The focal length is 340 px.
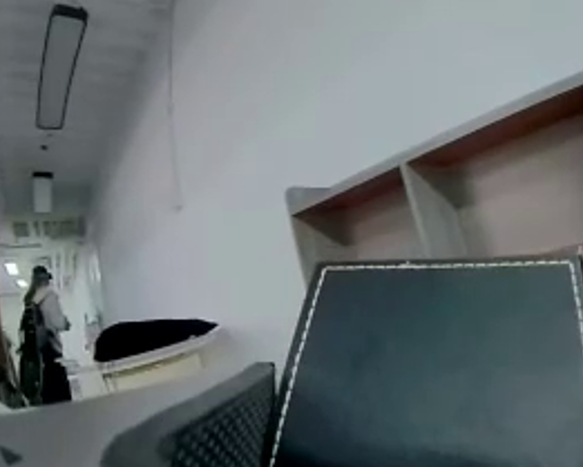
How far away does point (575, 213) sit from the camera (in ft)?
1.270

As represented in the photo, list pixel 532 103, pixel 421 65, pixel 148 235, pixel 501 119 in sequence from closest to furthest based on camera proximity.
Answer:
1. pixel 532 103
2. pixel 501 119
3. pixel 421 65
4. pixel 148 235

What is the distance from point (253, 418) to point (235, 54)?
133.9cm

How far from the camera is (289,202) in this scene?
756 mm

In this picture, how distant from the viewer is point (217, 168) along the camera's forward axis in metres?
1.329

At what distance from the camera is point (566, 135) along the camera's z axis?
0.385m

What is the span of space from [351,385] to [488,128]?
444 millimetres

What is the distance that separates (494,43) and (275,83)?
2.239ft

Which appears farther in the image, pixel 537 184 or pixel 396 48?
pixel 396 48

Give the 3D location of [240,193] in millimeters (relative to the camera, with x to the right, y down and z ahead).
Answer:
(-176, -134, 1200)

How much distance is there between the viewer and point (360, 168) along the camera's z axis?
75.3 centimetres

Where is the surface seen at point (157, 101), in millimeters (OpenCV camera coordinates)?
(-795, -717, 1945)

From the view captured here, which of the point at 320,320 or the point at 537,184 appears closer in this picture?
the point at 320,320

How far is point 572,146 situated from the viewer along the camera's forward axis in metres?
0.379

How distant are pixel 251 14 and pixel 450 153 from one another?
1.007 metres

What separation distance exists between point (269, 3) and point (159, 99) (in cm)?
107.5

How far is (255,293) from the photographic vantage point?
117.7 centimetres

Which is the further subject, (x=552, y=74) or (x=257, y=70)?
(x=257, y=70)

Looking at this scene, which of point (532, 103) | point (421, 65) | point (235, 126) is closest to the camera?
point (532, 103)

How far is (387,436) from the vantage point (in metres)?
0.076

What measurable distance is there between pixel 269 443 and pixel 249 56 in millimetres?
1244

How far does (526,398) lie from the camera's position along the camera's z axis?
0.062 m

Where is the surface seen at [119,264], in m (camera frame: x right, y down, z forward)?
(-1.442, 0.264, 2.954)
